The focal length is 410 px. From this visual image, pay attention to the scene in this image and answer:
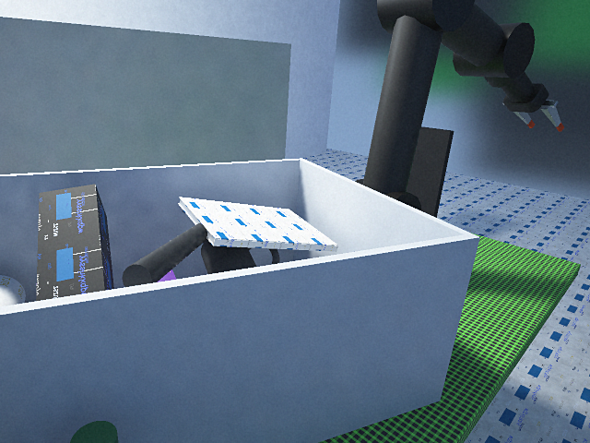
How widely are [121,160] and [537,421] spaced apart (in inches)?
59.55

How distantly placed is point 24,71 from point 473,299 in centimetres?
98.8

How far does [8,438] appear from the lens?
0.930 feet

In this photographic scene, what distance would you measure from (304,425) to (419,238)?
0.251m

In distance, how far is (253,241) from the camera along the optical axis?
0.534m

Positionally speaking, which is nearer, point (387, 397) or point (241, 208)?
point (387, 397)

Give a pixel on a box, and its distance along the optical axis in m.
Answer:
(72, 244), 0.463 m

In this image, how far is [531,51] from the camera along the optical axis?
2.940 ft

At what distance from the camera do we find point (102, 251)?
0.474m

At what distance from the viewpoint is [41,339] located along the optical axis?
270mm

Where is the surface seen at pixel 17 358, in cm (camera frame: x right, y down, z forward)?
(-19.4, 9.6, 26.6)

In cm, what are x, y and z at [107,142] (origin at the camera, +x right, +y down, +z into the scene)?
(-46.4, -19.5, 96.3)

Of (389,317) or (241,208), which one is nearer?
(389,317)

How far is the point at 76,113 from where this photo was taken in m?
0.891

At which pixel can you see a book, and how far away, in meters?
(254, 226), 0.588 meters

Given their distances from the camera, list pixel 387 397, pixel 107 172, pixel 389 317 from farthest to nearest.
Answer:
pixel 107 172 > pixel 387 397 > pixel 389 317

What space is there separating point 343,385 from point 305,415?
0.050 metres

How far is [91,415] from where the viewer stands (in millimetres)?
308

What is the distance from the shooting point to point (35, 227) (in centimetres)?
59.0
